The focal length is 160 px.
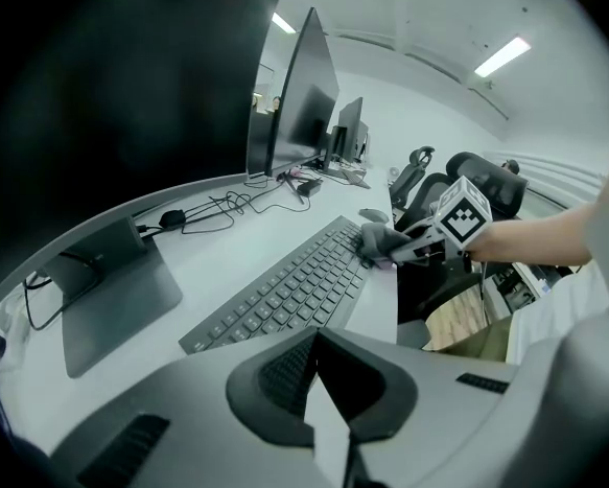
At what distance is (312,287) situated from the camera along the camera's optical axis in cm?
21.9

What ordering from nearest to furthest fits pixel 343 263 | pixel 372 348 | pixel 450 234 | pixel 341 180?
1. pixel 372 348
2. pixel 450 234
3. pixel 343 263
4. pixel 341 180

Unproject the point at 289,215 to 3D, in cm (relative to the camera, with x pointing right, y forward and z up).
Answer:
(-3.9, 41.9, 7.6)

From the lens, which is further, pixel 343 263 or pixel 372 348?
pixel 343 263

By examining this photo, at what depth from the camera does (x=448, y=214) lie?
17.5cm

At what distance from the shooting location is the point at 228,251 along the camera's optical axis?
27.3 centimetres

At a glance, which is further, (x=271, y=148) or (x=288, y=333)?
(x=271, y=148)

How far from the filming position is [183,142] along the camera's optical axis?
0.147m

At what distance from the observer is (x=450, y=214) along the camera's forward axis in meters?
0.172

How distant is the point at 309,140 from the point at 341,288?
530mm

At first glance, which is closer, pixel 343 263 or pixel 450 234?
pixel 450 234

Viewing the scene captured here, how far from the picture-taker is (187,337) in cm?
12.9

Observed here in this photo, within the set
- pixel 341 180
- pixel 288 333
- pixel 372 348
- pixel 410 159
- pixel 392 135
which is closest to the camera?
pixel 372 348

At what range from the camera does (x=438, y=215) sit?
0.615 ft

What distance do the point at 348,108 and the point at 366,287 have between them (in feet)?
3.260

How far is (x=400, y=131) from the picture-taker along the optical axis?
238.8cm

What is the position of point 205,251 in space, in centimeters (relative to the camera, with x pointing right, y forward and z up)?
(-17.9, 26.1, -1.2)

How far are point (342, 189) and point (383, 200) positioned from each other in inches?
9.88

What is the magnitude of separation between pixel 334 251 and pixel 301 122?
356 millimetres

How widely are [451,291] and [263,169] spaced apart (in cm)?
88.5

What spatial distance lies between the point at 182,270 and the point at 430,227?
435 millimetres

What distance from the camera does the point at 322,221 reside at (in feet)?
1.411

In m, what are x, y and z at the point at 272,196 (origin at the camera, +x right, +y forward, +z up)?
(-0.105, 0.496, 0.152)
